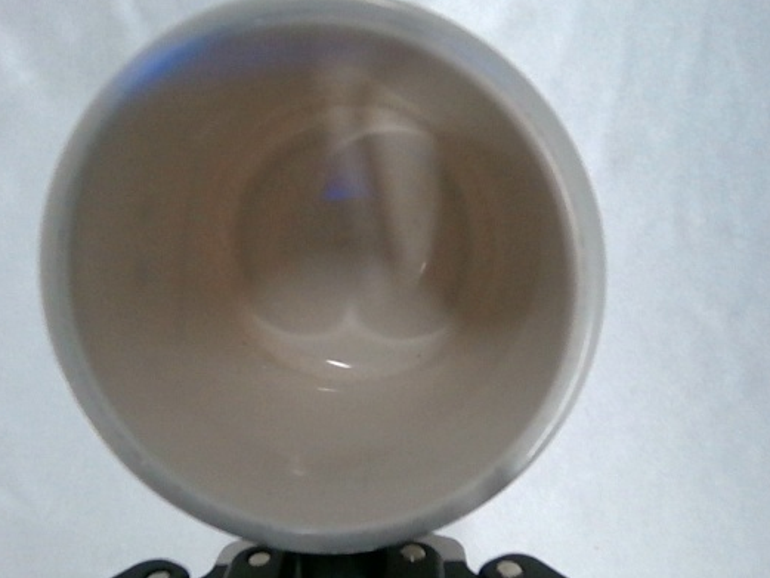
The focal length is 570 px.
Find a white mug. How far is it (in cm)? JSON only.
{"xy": [322, 253], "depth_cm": 17.8}
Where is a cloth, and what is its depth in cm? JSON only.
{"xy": [690, 495], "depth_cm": 31.1}
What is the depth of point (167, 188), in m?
0.129
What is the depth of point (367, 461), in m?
0.123
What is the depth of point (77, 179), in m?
0.098
